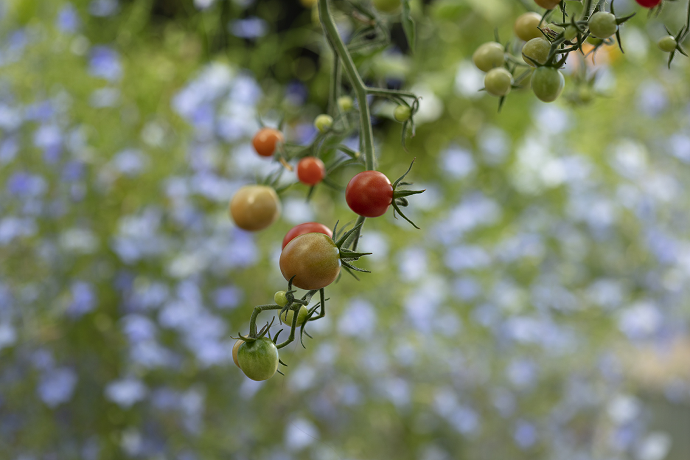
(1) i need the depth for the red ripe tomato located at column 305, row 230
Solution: About 423mm.
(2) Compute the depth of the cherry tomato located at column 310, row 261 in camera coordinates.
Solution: About 380mm.
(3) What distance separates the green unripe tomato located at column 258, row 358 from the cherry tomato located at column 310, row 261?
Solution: About 46mm.
